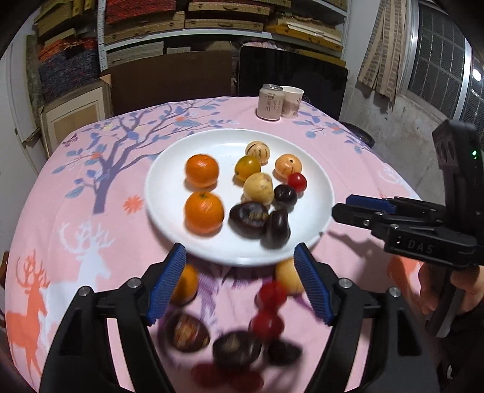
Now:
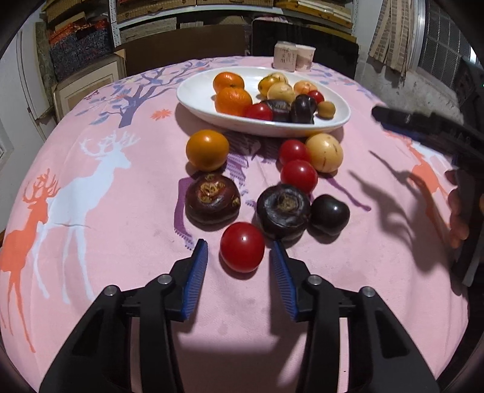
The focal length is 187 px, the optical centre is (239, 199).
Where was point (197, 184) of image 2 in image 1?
[173, 326]
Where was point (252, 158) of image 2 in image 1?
[222, 281]
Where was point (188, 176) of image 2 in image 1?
hidden
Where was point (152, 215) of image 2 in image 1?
hidden
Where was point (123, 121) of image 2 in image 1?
[97, 203]
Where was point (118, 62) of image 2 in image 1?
[103, 88]
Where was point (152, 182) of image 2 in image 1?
hidden
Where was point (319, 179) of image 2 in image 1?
[287, 300]
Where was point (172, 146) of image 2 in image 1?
[146, 260]
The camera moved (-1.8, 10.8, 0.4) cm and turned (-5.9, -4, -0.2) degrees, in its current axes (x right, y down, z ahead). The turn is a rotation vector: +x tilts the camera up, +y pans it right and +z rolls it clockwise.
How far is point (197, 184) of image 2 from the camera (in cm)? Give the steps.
In image 1: (173, 326)
Lens distortion: too large to triangulate
Depth ~ 13.7 cm
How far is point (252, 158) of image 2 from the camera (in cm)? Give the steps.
In image 1: (222, 281)
Lens distortion: too large to triangulate
Depth ~ 18.5 cm
